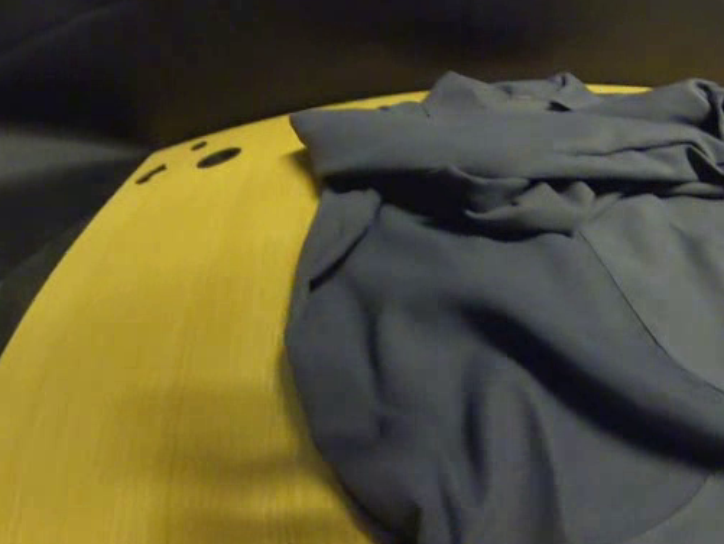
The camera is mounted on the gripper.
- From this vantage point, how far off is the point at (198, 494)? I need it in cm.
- I'd estimate 15.7 centimetres.
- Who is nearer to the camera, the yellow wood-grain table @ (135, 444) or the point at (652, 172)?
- Looks like the yellow wood-grain table @ (135, 444).
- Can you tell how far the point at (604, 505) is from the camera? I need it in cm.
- Maybe 11.6 centimetres.
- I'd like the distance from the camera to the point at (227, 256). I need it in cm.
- Close to 31.6 centimetres.
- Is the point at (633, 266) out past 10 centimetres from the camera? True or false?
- true
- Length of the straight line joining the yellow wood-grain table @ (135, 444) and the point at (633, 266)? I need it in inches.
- roughly 10.6 inches
